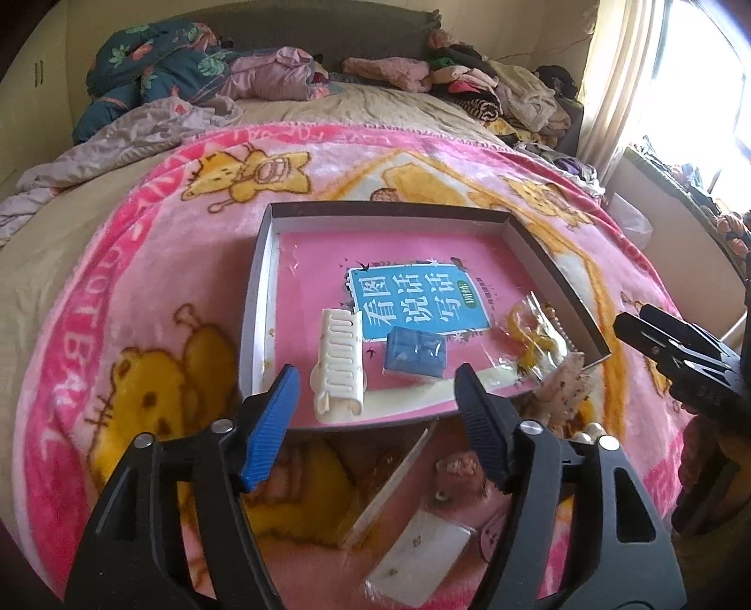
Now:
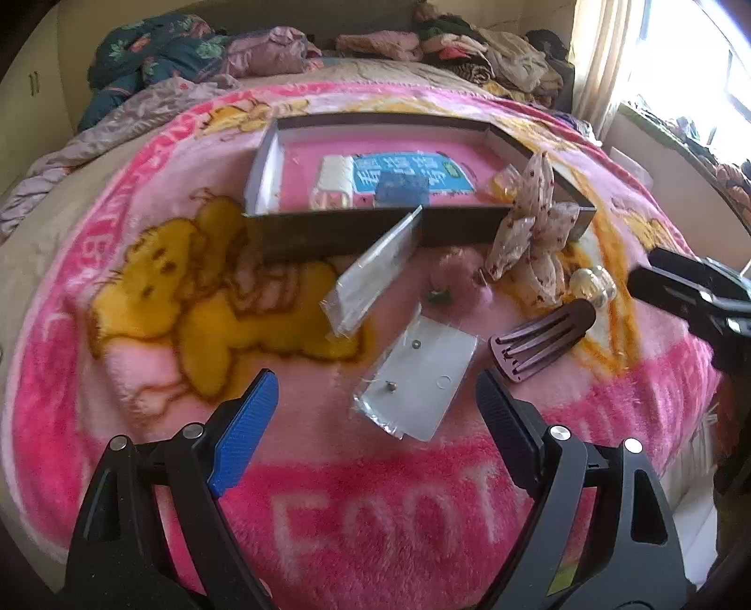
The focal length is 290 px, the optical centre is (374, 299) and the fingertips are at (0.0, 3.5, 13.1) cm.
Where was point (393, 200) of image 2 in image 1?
[405, 370]
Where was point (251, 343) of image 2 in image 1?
[265, 530]
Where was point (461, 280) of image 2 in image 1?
[465, 491]
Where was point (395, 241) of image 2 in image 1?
[408, 464]
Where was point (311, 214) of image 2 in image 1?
[321, 430]
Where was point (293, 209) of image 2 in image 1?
[292, 361]
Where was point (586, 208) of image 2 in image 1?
[601, 358]
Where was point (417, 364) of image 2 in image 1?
[416, 557]
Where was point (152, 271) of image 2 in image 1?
[146, 425]
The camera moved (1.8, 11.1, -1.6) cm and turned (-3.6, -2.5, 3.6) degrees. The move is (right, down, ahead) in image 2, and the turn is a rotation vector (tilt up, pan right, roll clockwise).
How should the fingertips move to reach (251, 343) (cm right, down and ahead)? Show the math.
In image 1: (265, 530)
Lens distortion: too large to triangulate
Depth by eye ≈ 15.1 cm
Right of the camera ≈ -6.9 cm
Down from the camera ≈ 2.5 cm
Offset = (right, down, depth) - fingertips = (-6.9, 2.5, 15.1) - (0.0, 3.5, 13.1) = (-6.9, -1.0, 2.0) cm
Would the fingertips close on that exact spot? no
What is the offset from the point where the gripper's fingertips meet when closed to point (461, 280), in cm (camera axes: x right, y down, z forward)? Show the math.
In image 1: (465, 491)
Lens distortion: too large to triangulate
Depth by eye ≈ 15.3 cm
Right of the camera ≈ 4.8 cm
Down from the camera ≈ -1.0 cm
Offset = (right, down, depth) - fingertips = (4.8, -1.0, 15.3) - (0.0, 3.5, 13.1) = (4.8, -4.5, 2.2) cm
Would the fingertips close on that exact spot? no
